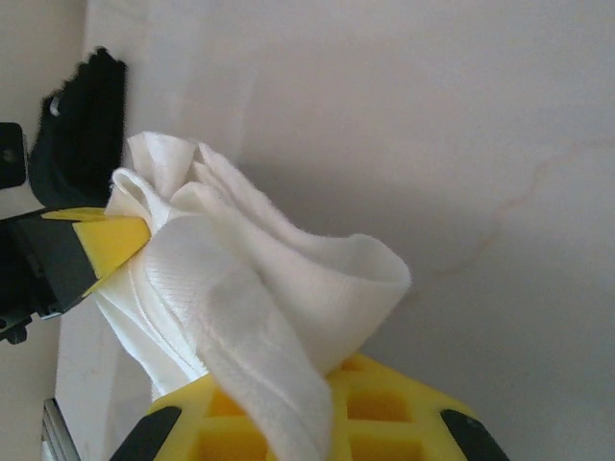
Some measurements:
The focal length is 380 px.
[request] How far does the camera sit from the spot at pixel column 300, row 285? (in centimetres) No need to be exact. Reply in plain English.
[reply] From where the picture was taken, the spot at pixel column 300, row 285 is about 8 centimetres away.
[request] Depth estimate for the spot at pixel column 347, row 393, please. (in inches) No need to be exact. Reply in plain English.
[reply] The distance between the lens and the spot at pixel column 347, row 393 is 3 inches.
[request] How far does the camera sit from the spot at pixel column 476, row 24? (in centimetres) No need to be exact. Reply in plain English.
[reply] The distance between the lens and the spot at pixel column 476, row 24 is 15 centimetres.
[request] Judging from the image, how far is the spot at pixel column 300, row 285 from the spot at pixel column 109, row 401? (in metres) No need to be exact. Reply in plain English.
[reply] Measured in 3D, the distance from the spot at pixel column 300, row 285 to the spot at pixel column 109, row 401 is 0.48 metres.
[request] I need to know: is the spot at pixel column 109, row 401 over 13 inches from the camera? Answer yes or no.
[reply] Yes
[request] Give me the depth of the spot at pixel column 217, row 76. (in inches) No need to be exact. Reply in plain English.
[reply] The spot at pixel column 217, row 76 lies at roughly 11 inches from the camera.
